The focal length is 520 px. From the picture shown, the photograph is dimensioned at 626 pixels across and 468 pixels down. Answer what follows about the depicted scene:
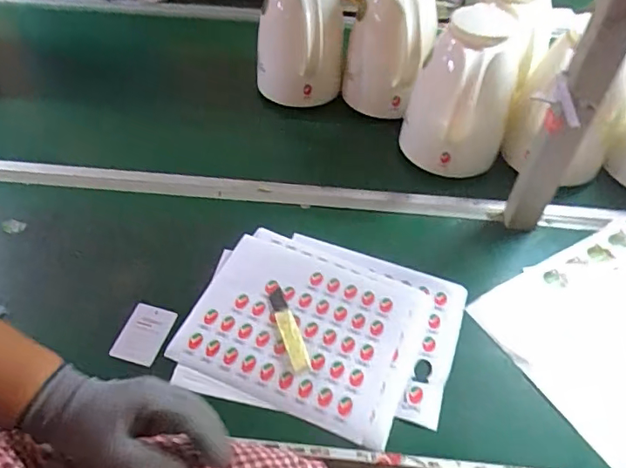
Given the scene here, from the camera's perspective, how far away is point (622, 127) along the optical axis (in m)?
0.713

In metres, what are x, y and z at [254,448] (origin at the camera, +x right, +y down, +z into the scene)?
(-0.054, 0.195, 0.475)

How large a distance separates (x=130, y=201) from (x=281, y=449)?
368 mm

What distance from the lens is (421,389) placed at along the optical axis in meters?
0.540

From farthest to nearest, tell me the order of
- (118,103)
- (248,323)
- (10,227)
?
1. (118,103)
2. (10,227)
3. (248,323)

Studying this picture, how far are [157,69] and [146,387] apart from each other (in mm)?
702

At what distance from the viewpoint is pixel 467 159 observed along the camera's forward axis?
82.4 cm

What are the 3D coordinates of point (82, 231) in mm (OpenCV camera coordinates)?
(-286, -3, 637)

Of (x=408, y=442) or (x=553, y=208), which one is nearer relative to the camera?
(x=408, y=442)

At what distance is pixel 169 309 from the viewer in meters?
0.582

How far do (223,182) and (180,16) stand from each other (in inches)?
13.34

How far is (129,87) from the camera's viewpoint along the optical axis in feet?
3.427

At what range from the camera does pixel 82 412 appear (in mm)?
389

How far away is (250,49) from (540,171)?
46.6 centimetres

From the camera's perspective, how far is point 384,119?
0.793 metres

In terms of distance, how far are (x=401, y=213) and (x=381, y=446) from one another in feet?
0.966

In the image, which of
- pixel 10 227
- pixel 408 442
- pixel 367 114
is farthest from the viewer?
pixel 367 114

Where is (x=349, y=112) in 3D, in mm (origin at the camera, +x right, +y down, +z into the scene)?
(55, -186, 790)

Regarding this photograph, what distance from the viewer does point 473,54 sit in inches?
24.41

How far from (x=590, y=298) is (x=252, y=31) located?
0.614 m

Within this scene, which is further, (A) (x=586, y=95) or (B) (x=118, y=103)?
(B) (x=118, y=103)

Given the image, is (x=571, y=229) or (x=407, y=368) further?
(x=571, y=229)

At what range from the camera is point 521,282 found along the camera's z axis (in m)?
0.629
